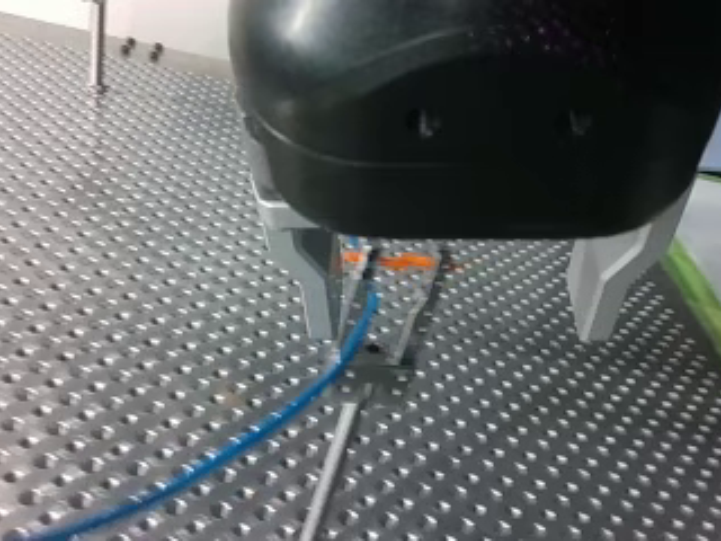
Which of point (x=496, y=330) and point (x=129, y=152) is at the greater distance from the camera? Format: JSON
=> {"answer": "point (x=129, y=152)"}
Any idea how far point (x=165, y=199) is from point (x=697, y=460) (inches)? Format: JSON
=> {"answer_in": 16.4}
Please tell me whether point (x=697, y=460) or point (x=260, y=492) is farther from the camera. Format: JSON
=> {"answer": "point (x=697, y=460)"}
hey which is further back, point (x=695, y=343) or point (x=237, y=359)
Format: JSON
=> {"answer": "point (x=695, y=343)"}
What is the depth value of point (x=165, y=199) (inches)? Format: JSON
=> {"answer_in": 21.0}
